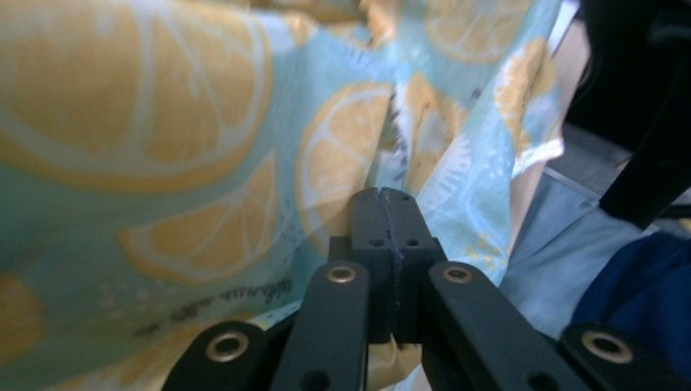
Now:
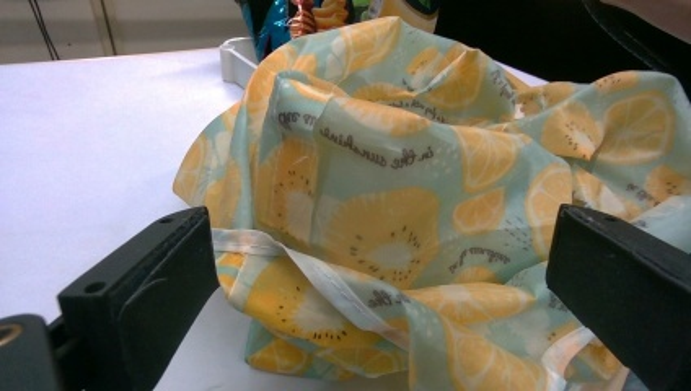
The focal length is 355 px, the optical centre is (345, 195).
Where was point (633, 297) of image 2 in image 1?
on the gripper
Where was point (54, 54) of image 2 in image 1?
out of view
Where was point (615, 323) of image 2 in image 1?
on the gripper
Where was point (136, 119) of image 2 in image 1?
out of view
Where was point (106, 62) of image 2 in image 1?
out of view
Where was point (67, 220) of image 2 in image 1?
out of view
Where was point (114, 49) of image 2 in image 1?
out of view
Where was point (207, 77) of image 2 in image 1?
out of view
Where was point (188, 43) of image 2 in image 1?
out of view
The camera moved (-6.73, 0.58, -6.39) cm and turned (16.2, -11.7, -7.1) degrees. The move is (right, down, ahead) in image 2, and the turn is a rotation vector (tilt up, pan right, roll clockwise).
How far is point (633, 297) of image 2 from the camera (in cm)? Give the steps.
In image 1: it moves with the camera, so can't triangulate
Depth by eye ≈ 6.7 cm
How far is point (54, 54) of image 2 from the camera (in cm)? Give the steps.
In image 1: out of view, so can't triangulate
Depth by eye ≈ 118.5 cm
